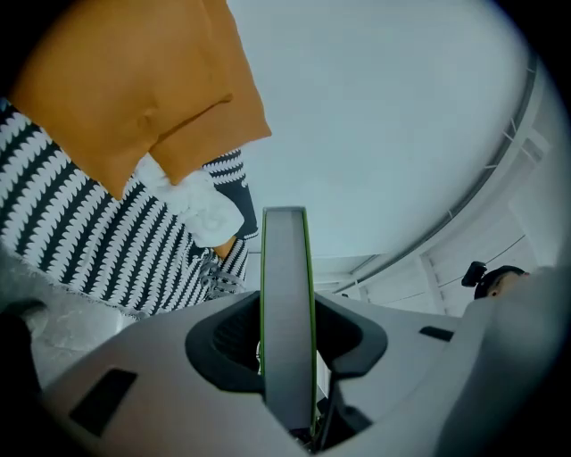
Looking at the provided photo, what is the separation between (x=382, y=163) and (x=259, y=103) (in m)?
0.66

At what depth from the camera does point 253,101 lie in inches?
12.88

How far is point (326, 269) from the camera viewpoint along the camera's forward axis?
275.4cm

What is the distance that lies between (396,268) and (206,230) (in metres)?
2.66

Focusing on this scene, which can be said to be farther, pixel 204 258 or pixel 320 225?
pixel 320 225

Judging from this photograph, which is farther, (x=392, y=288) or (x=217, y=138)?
(x=392, y=288)

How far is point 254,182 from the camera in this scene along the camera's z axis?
74.4 cm

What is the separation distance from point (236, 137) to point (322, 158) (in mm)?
416

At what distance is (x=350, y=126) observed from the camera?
476mm

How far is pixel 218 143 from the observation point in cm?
36.4

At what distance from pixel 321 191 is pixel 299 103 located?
1.596 feet

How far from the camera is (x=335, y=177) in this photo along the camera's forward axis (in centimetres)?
69.8

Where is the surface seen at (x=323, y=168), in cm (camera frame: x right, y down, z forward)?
(20.4, -30.2, 66.0)

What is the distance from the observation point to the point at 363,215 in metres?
0.95

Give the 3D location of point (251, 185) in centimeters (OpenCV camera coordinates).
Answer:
(-19.4, -23.9, 76.0)

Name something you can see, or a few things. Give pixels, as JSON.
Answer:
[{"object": "book", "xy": [287, 294]}]

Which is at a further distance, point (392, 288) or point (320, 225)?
point (392, 288)

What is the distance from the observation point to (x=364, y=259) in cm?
222.2
